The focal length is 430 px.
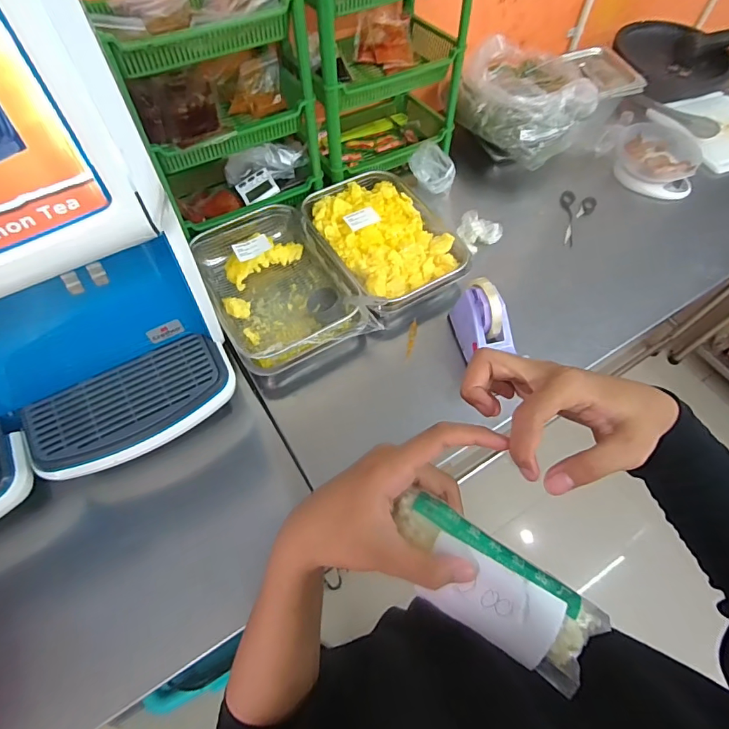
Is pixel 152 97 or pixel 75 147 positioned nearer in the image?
pixel 75 147

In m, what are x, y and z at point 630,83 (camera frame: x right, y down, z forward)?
(0.581, -0.614, 0.950)

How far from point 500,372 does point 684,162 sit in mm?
918

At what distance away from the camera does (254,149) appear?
795 millimetres

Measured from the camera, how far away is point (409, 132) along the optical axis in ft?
3.190

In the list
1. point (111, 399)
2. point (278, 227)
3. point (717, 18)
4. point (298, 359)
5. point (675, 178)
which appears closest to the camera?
point (111, 399)

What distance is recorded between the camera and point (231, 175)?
810 millimetres

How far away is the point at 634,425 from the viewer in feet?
0.859

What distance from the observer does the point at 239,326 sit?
702mm

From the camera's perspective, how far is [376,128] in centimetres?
98.4

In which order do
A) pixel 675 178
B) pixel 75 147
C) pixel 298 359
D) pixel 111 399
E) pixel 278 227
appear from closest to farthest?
1. pixel 75 147
2. pixel 111 399
3. pixel 298 359
4. pixel 278 227
5. pixel 675 178

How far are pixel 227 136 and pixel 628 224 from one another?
832 mm

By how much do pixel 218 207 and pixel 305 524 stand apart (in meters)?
0.708

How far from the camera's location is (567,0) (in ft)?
3.524

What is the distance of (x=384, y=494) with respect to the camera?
266mm

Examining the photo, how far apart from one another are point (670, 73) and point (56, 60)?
57.16 inches

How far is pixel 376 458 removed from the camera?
27.5 centimetres

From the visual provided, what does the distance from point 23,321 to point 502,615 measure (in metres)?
0.602

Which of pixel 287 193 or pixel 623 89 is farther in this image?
pixel 623 89

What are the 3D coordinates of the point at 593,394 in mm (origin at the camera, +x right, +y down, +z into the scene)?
(142, 19, 270)

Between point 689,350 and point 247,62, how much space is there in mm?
1774

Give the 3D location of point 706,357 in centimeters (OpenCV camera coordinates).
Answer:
(128.9, -2.8, 163.8)

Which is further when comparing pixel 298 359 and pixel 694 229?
pixel 694 229
